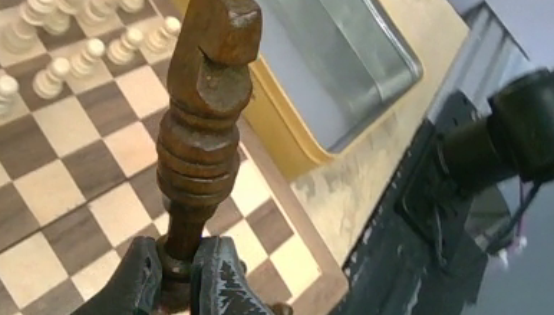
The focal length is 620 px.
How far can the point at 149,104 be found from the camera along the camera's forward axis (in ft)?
1.259

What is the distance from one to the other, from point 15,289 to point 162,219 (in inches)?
3.77

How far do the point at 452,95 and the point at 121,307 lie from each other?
0.617 m

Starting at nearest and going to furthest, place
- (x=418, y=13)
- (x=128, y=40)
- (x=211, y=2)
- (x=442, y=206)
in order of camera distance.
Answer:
(x=211, y=2) < (x=128, y=40) < (x=442, y=206) < (x=418, y=13)

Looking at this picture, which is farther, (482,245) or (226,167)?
(482,245)

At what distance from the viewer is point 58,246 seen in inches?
12.25

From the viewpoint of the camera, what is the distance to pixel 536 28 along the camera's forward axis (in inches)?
31.46

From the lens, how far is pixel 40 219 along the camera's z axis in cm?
31.1

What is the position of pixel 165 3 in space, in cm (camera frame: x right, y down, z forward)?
(-7.9, -10.7, 42.5)

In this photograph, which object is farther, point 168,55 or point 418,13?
point 418,13

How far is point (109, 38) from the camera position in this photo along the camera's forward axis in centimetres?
38.4

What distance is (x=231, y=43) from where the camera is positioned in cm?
10.6

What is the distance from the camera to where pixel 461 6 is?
2.698ft

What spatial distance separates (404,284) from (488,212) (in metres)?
0.162

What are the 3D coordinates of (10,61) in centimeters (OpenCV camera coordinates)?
(-15.0, -5.4, 33.3)

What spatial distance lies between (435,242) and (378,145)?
0.317ft

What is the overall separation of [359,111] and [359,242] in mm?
129

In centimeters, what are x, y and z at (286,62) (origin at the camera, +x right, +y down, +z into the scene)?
(0.6, -8.2, 53.5)

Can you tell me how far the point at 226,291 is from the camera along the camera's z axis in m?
0.107

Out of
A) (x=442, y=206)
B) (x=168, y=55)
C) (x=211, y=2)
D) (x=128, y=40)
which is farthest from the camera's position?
(x=442, y=206)

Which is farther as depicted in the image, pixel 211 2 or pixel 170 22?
pixel 170 22

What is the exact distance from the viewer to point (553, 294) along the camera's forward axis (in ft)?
2.109

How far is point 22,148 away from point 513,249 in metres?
0.485
